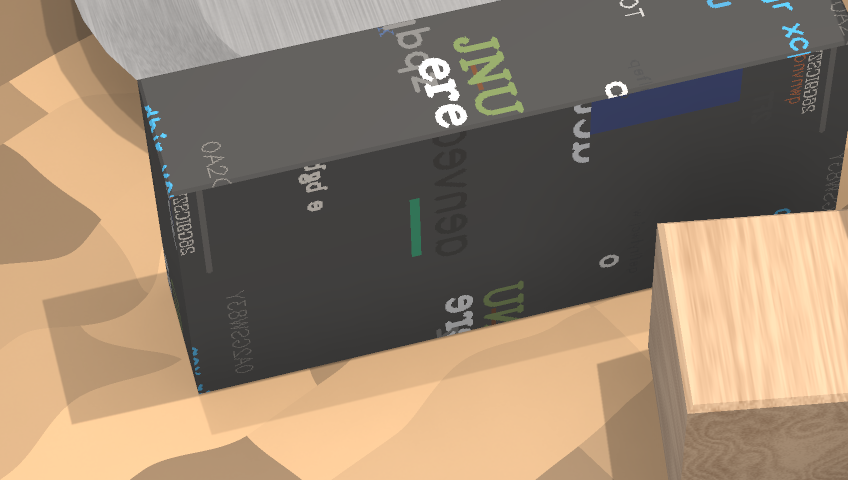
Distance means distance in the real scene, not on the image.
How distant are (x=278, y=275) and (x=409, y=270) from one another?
36mm

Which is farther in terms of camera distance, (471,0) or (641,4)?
(471,0)

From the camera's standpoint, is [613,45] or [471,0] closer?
[613,45]

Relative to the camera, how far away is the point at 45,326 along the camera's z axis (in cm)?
77.8

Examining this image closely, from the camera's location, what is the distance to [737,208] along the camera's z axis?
2.499ft

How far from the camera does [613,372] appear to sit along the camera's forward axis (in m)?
0.765

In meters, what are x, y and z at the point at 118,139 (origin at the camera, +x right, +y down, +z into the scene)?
(-0.086, -0.028, 0.815)

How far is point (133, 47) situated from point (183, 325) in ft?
0.305

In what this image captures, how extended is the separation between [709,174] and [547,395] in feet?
0.237

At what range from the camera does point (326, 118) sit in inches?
27.83

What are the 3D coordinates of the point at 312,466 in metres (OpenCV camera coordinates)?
(-0.029, 0.058, 0.750)

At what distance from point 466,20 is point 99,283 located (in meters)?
0.133

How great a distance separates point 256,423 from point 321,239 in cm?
6.2

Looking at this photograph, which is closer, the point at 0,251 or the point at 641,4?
the point at 641,4

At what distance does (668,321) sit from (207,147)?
0.121 metres

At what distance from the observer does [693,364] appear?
0.698 meters

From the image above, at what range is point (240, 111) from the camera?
0.709m

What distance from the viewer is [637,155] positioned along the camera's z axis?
0.732 m

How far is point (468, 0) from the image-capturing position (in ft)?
2.750

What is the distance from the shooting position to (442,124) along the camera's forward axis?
0.705m

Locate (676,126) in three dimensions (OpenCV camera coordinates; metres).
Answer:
(0.063, -0.028, 0.726)
